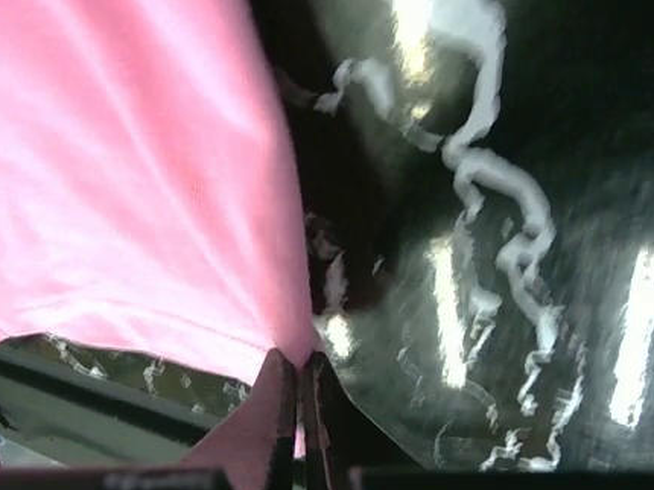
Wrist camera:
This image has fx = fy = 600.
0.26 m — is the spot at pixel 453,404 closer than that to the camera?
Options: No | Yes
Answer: Yes
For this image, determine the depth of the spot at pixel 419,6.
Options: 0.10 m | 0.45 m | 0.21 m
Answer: 0.10 m
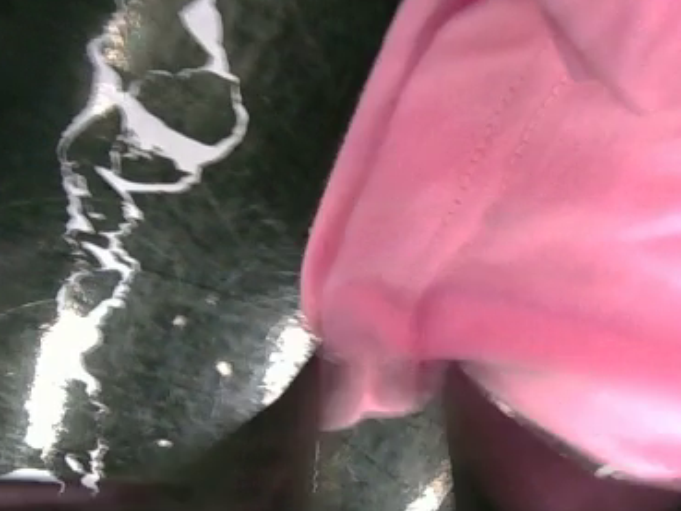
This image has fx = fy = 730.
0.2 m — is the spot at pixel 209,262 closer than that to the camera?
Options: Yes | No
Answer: Yes
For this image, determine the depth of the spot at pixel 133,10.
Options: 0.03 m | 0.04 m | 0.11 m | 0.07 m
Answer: 0.11 m
